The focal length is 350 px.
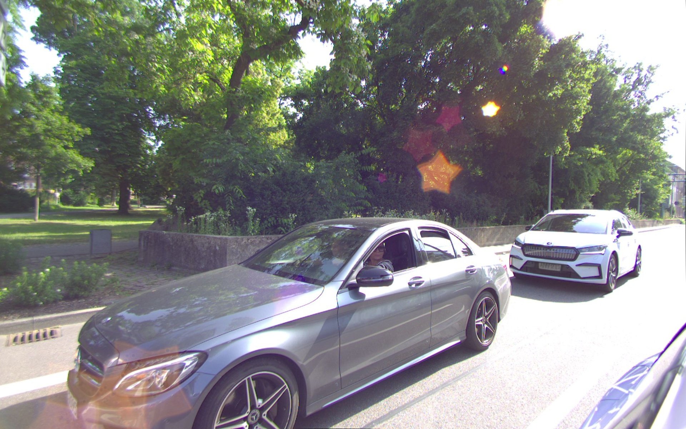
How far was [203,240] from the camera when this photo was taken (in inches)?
291

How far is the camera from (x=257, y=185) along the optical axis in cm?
900

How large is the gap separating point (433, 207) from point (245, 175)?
927cm

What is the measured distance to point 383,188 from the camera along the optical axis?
1290cm

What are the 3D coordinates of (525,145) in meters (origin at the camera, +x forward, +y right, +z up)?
(20.28, 10.72, 3.58)

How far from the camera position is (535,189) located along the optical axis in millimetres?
22154

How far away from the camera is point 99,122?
98.7 feet

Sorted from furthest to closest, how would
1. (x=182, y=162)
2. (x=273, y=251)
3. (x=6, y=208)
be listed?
(x=6, y=208) → (x=182, y=162) → (x=273, y=251)

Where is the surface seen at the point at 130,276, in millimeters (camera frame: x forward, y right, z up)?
(6786, -3966, -1217)

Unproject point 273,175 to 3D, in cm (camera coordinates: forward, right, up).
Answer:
(947, -172, 90)

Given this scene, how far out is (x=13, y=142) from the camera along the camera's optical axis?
20.9m

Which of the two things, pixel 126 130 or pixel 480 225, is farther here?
pixel 126 130

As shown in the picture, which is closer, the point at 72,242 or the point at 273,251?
the point at 273,251

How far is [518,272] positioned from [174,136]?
35.8ft

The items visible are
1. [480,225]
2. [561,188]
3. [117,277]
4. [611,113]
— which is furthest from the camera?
[611,113]

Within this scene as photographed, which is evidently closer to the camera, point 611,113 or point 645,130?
point 645,130

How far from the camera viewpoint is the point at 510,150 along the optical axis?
1968 centimetres

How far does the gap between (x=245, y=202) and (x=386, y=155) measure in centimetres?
688

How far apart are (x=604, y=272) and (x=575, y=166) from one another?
17711mm

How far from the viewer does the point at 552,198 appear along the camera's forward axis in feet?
68.0

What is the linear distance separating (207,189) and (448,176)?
72.5ft

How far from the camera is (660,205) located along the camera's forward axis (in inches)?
1841

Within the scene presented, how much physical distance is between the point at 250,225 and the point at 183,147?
15.8 ft
